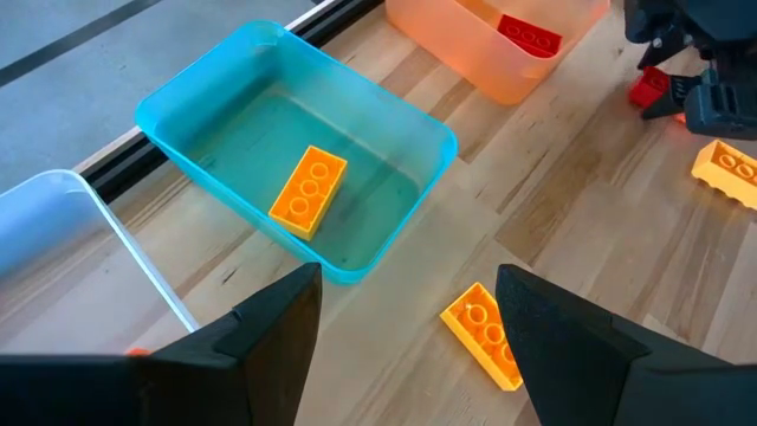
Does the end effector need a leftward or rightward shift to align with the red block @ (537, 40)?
right
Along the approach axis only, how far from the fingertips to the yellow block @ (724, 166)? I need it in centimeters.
23.3
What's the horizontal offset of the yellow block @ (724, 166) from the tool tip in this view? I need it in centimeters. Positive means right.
29.1
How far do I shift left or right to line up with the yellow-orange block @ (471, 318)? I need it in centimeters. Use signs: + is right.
4.9
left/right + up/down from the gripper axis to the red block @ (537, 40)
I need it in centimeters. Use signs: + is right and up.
[14.4, 9.1]
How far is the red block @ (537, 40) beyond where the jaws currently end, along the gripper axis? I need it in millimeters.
318
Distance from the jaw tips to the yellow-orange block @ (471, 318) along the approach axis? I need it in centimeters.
11.9
